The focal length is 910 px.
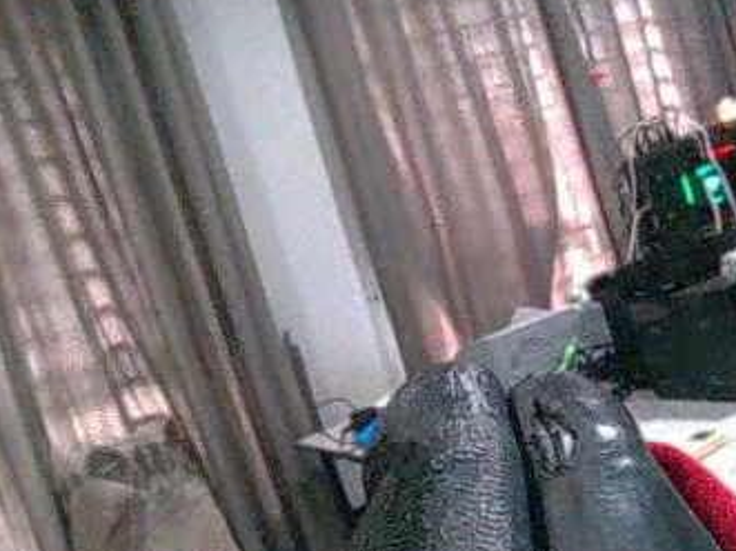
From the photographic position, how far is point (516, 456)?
0.075 metres

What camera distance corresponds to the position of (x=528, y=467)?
76 millimetres

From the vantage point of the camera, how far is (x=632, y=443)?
75mm

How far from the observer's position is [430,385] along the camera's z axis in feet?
0.256

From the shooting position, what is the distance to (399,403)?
0.261 feet

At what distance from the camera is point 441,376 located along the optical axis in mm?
84
